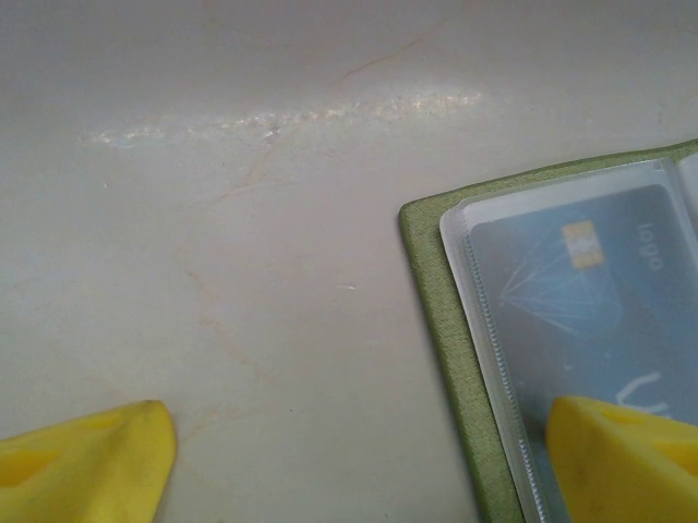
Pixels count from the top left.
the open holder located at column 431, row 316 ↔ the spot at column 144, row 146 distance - 8.1 cm
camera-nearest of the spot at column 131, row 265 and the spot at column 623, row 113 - the spot at column 131, row 265
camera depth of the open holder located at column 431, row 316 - 10.4 cm
